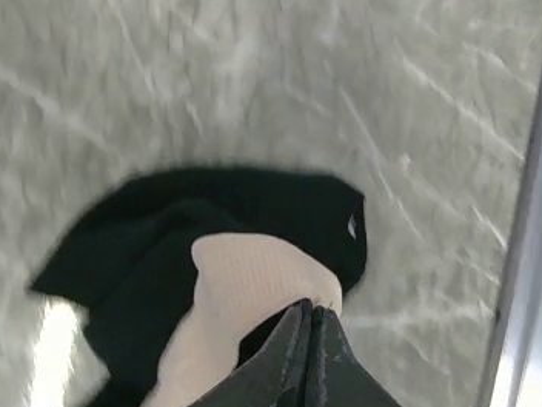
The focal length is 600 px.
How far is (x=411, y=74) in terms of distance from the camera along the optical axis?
0.334 metres

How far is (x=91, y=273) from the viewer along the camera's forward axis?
299 millimetres

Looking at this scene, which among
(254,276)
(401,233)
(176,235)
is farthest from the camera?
(401,233)

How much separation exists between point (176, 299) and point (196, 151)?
0.076m

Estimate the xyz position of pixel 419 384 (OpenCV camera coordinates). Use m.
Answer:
(0.085, 0.104, 0.332)

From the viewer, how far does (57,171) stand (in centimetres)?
30.4

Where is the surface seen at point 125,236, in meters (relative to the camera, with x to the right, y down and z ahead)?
(-0.069, 0.016, 0.297)

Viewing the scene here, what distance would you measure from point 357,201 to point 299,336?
0.693 ft

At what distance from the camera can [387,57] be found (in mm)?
332

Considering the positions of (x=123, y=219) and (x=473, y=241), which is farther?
(x=473, y=241)

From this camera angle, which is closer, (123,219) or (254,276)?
(254,276)

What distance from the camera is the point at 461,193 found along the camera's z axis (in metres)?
0.338

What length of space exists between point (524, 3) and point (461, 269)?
159 millimetres

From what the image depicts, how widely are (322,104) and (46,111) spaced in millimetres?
136

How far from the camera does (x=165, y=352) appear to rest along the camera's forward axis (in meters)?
0.282

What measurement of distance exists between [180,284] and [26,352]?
8.2 centimetres

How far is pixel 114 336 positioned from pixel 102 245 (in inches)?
1.75

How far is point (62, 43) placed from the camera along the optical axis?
30.5cm

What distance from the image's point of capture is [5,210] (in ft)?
0.983

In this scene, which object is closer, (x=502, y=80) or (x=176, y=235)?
(x=176, y=235)

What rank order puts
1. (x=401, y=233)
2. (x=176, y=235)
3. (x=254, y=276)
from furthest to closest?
(x=401, y=233) > (x=176, y=235) > (x=254, y=276)

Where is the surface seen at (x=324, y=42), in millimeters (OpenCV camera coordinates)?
(29, -85, 326)

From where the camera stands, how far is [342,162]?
0.327 meters
